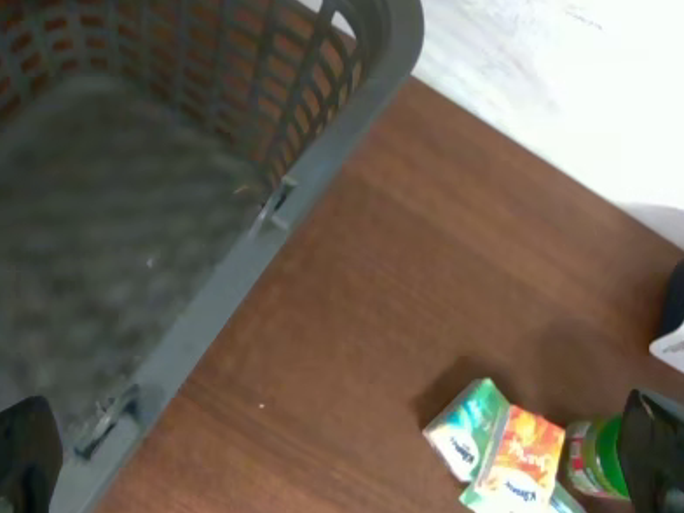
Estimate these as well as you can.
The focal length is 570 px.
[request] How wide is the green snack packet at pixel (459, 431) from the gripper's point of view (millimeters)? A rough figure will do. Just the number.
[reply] 43
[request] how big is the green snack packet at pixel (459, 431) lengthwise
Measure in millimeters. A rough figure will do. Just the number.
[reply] 72
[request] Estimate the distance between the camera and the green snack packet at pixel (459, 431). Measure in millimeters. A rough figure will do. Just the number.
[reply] 474
